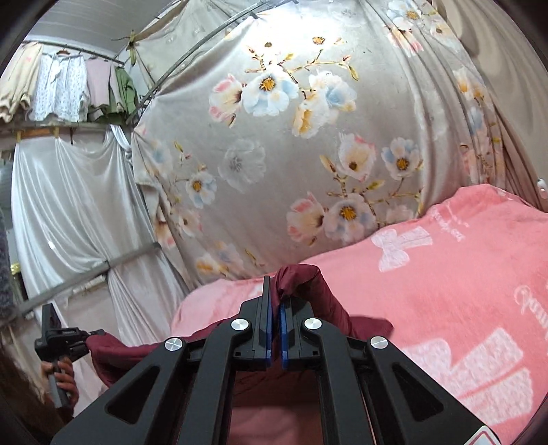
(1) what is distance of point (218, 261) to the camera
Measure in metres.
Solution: 1.051 metres
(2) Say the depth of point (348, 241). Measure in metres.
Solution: 0.885 metres
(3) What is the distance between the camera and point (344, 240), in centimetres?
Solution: 88.8 centimetres
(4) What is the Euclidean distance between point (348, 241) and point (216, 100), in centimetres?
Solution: 82.6 centimetres
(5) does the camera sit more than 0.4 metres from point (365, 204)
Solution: Yep
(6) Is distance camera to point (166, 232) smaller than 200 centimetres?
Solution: Yep
